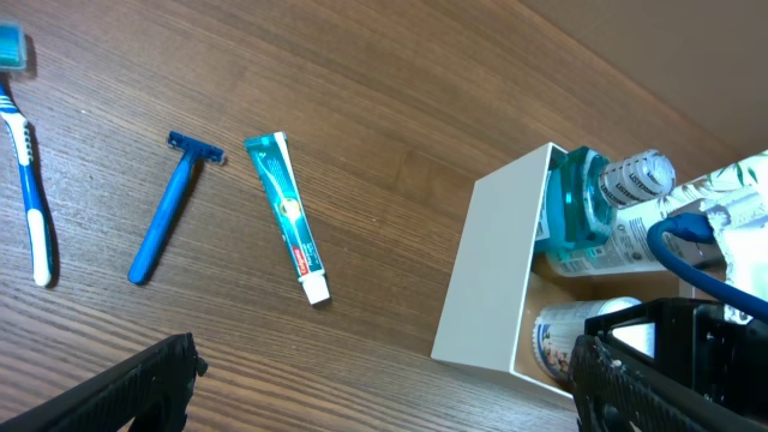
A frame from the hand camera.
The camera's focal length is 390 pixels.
how much sideways and how much vertical for the gripper to target the blue-and-white toothbrush near <17, 125>
left 9.5 inches and up 0.6 inches

Is the teal laminate toothpaste tube near <265, 148> inside 23 inches of the manipulator's finger tips? True or false?
true

Forward gap along the gripper's pointing direction between gripper tips and the blue-and-white toothbrush near <17, 125>?
7.2 inches

What's the distance from my viewpoint to the blue razor near <198, 150>?
11.5 inches

How far to the side of the end effector does the blue razor near <198, 150> lie?
left 5.5 inches

